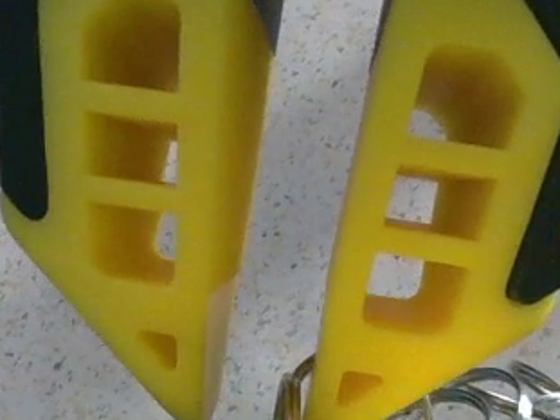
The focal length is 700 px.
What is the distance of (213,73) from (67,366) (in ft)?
0.78

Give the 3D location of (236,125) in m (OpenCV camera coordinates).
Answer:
(-0.005, -0.010, 0.083)

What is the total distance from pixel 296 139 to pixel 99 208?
23.0cm

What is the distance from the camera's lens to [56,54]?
7.4cm

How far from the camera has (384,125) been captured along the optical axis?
72mm

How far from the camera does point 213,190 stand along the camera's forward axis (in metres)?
0.08

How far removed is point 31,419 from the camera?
276 millimetres

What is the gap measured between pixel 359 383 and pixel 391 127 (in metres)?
0.03

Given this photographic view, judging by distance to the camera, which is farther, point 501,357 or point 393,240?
point 501,357

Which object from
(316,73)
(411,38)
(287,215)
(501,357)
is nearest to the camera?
(411,38)

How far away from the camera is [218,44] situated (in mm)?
72

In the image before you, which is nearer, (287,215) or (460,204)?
(460,204)

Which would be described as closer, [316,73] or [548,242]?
[548,242]

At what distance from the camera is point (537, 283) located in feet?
0.25

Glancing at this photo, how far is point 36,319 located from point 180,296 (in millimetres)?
243

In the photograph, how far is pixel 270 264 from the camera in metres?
0.28

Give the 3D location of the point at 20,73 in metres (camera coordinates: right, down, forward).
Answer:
(-0.028, -0.015, 0.075)

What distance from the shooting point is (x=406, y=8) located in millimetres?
68

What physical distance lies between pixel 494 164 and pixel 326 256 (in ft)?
0.65

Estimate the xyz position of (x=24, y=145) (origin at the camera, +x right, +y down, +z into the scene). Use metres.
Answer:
(-0.028, -0.007, 0.078)

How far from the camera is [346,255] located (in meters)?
0.08

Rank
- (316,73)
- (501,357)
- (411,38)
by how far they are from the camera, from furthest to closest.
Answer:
(316,73) > (501,357) > (411,38)
